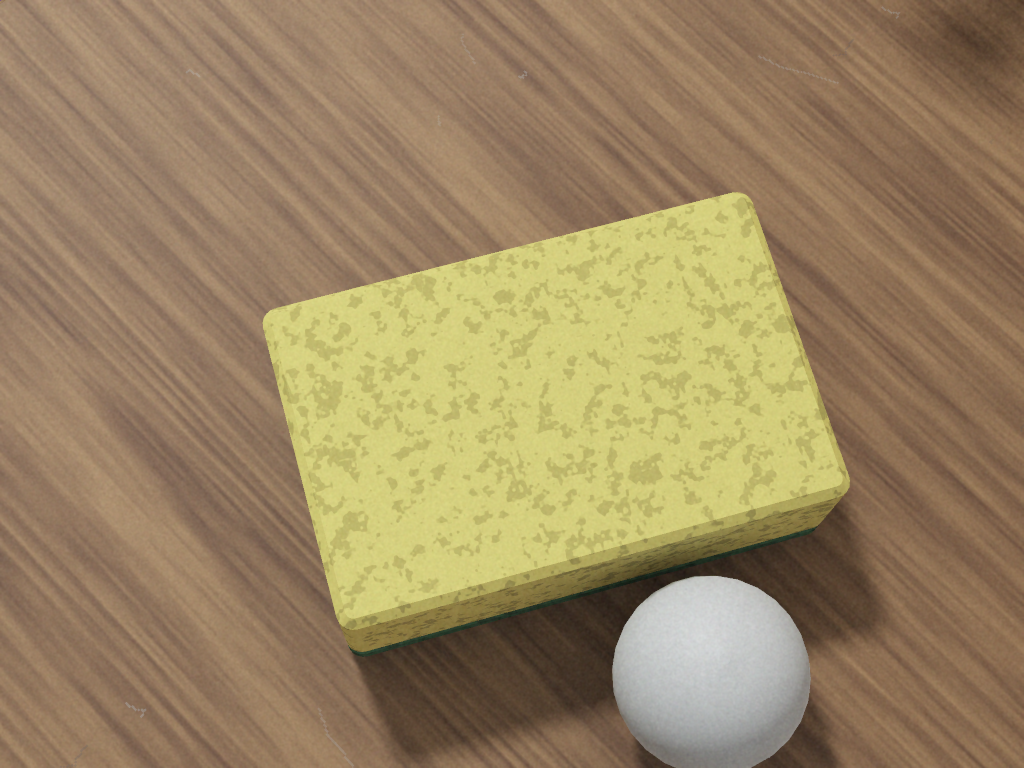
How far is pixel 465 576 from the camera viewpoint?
36.2 centimetres

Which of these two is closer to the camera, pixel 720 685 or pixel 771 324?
pixel 720 685

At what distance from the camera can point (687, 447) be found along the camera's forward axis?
37.2cm

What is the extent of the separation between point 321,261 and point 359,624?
10.5cm

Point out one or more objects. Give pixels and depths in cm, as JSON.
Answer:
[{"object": "sponge", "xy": [552, 421], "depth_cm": 37.3}]

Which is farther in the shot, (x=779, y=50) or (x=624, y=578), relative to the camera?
(x=779, y=50)

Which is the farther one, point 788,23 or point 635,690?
point 788,23

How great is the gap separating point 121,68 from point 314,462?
13.4cm

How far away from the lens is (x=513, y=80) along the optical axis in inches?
17.39

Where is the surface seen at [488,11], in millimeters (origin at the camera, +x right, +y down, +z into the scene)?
(-6, -97, 448)

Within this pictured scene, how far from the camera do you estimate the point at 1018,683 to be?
1.303 feet

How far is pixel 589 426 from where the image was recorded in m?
0.373

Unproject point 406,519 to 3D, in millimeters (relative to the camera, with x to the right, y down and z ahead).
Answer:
(-22, 29, 366)

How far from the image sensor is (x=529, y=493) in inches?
14.49

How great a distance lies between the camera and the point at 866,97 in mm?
443

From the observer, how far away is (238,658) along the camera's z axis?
1.295 ft

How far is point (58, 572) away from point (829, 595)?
0.180 meters

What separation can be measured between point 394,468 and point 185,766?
85 mm
